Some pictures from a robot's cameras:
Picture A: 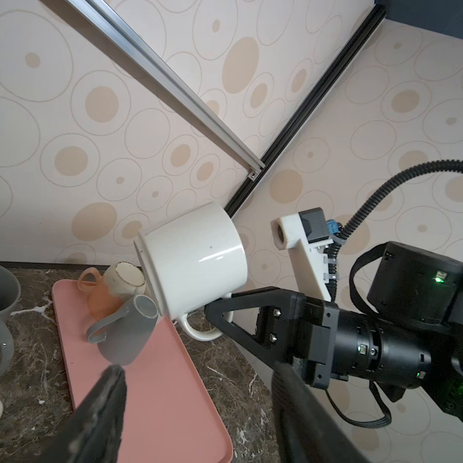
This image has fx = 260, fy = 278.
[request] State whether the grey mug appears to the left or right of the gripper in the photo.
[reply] left
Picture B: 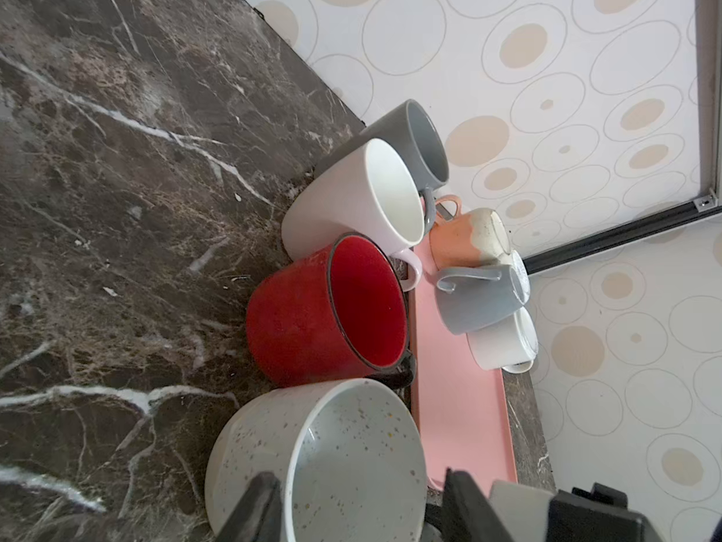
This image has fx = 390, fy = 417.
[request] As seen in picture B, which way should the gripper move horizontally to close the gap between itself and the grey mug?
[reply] right
